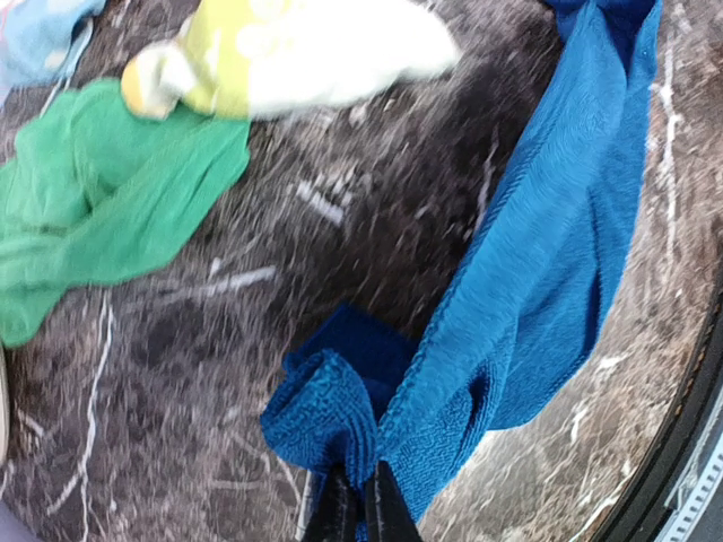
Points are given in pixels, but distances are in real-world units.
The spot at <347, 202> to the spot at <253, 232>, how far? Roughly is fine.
About 6 cm apart.
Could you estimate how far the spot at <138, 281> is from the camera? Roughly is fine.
Its depth is about 25 cm.
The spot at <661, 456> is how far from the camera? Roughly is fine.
Roughly 22 cm.
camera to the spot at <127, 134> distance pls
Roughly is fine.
Roughly 23 cm.
